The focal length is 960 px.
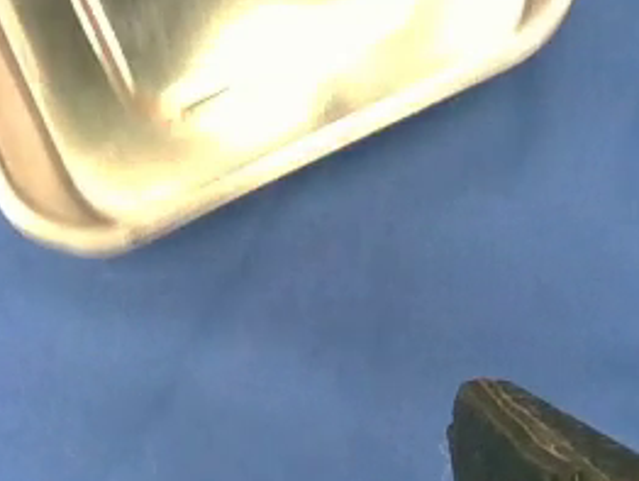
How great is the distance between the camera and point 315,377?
274 mm

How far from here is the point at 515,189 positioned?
0.270 metres

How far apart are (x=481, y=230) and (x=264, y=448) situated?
87 millimetres

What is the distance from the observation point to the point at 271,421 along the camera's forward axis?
275 mm

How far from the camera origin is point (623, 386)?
0.873 ft

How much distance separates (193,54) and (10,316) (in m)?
0.096

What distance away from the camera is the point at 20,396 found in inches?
11.13

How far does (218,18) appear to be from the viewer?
0.282 m

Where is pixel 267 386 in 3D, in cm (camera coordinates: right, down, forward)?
(-1.5, 4.2, 27.5)

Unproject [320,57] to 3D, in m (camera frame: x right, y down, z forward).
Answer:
(0.000, -0.052, 0.279)

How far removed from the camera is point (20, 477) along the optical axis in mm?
283

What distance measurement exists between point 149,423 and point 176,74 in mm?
103

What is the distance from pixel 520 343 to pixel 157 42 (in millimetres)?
135

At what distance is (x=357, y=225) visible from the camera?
27.4cm

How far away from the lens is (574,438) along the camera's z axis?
0.114 m

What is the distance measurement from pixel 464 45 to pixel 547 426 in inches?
6.76

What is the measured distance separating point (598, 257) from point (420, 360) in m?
0.055

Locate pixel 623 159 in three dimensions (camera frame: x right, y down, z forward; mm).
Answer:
(81, -21, 268)
